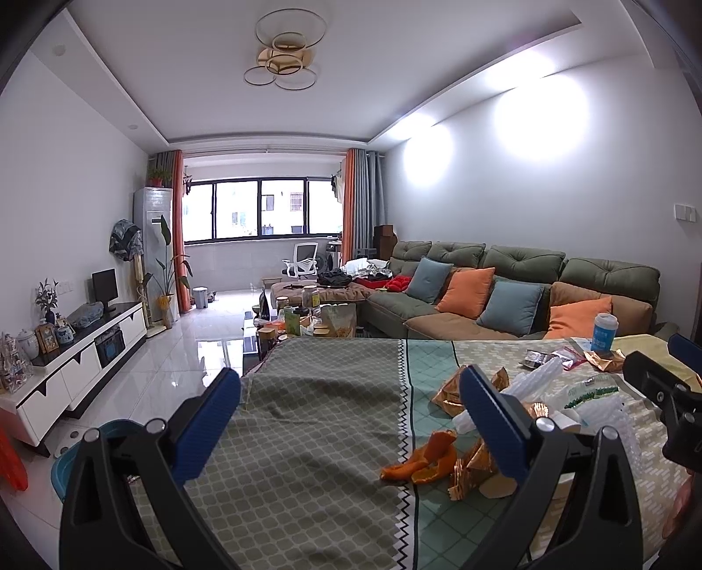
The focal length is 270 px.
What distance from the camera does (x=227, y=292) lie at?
4.220 meters

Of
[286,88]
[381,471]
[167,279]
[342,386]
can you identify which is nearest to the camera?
[381,471]

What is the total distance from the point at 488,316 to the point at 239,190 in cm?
443.4

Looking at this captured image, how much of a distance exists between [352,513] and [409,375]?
0.224 meters

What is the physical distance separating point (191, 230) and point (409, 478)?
5021 mm

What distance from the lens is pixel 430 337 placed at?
1489mm

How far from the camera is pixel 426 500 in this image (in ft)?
0.501

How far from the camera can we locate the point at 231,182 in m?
4.201

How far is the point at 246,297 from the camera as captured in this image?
3888 millimetres

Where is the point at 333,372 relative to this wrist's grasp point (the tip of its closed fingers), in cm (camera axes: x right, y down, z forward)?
(-2.4, 7.0, 21.2)

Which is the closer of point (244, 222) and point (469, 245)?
point (469, 245)

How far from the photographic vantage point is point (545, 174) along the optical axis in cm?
142.6

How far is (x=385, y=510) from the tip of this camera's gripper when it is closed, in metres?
0.126

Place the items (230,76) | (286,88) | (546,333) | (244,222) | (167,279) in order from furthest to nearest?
(244,222), (167,279), (286,88), (230,76), (546,333)

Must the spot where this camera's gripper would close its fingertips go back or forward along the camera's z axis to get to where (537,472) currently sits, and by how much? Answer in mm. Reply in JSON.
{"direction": "back", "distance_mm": 90}

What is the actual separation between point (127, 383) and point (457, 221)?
311.6cm

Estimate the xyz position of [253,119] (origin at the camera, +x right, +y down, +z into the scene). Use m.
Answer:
(-1.084, -1.905, 2.400)

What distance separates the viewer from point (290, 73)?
60.11 inches

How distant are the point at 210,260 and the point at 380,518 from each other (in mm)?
4757

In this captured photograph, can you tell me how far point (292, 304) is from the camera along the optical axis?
6.370ft

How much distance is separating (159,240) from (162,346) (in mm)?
1286

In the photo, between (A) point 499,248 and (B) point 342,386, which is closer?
(B) point 342,386

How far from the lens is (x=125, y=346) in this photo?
63.56 inches

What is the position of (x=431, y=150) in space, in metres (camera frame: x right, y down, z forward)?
(0.906, -1.610, 2.676)

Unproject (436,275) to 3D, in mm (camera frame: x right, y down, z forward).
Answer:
(685, -137, 2115)

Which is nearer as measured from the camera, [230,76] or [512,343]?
[512,343]

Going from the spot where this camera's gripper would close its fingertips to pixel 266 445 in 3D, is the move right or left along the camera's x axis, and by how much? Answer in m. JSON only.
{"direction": "left", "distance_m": 0.077}
